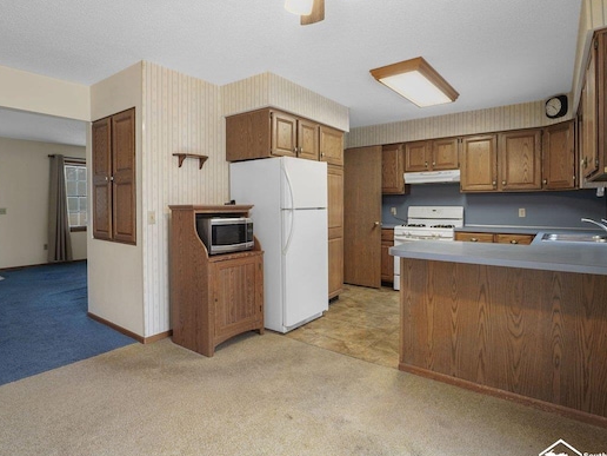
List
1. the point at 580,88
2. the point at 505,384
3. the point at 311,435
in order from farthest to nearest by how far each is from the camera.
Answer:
the point at 580,88, the point at 505,384, the point at 311,435

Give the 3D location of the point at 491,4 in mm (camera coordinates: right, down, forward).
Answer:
(1137, -1368, 2238)

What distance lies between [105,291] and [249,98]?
7.78 ft

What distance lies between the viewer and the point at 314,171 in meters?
3.70

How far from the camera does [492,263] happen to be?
7.12 feet

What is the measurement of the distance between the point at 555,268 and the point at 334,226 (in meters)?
2.63

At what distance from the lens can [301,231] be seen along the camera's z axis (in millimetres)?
3529

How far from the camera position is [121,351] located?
2912 millimetres

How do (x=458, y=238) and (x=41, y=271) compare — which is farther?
(x=41, y=271)

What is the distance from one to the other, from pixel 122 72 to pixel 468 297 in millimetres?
3299

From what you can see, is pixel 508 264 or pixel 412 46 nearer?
pixel 508 264

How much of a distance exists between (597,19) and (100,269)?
4164 millimetres

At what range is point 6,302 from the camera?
414cm

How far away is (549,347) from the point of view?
2.24 metres

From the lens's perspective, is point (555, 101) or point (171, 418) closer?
point (171, 418)

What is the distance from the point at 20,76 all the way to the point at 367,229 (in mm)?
4369

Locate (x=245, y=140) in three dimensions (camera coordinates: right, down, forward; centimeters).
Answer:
(-58, -87, 350)

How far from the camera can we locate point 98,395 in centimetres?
225

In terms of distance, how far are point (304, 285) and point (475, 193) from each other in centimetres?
305

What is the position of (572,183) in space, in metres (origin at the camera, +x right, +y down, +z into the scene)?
(3.04, -0.52, 4.37)

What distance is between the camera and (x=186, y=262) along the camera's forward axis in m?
2.96

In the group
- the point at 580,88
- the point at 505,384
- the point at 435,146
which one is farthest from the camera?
the point at 435,146

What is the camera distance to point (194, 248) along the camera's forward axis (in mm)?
2896
